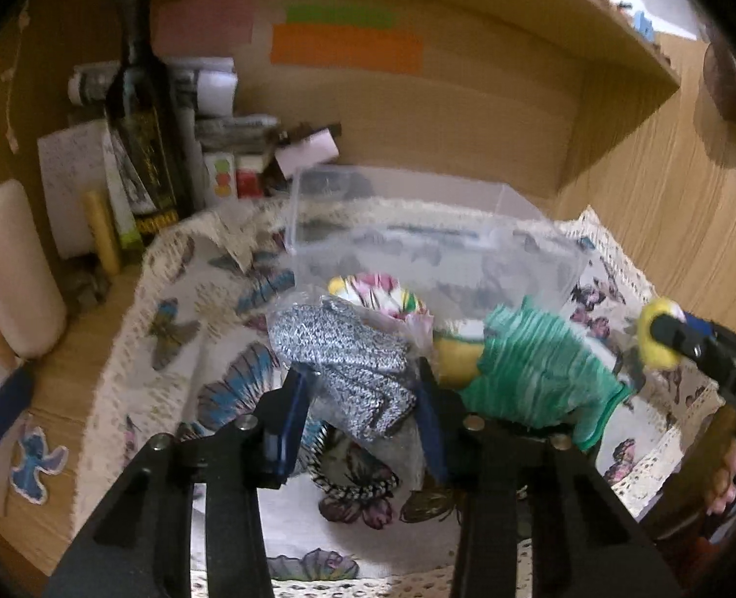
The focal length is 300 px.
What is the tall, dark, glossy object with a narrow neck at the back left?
It is a dark bottle.
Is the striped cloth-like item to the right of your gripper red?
No, it's green.
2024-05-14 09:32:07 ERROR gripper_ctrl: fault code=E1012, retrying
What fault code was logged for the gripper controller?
E1012
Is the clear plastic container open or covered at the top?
Open at the top
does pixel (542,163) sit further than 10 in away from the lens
yes
